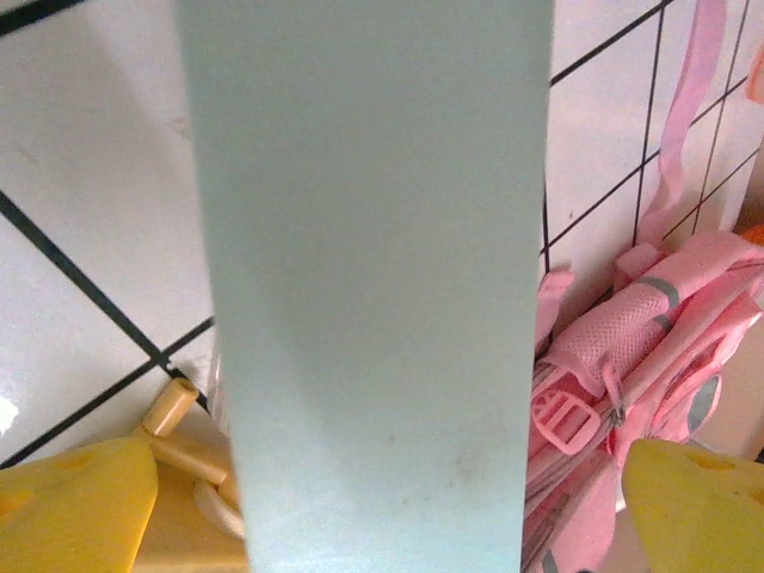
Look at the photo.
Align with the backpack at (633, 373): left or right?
right
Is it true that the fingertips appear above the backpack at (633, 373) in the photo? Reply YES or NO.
NO
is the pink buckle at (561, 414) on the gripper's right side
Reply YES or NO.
YES
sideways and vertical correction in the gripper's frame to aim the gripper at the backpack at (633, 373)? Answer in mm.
right by 171 mm and down by 122 mm
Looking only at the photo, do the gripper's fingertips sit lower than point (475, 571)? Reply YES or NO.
NO
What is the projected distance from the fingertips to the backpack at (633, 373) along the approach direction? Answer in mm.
194 mm
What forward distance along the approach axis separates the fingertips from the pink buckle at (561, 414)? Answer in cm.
17.4 cm
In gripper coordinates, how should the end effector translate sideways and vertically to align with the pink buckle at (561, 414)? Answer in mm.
right by 118 mm and down by 141 mm
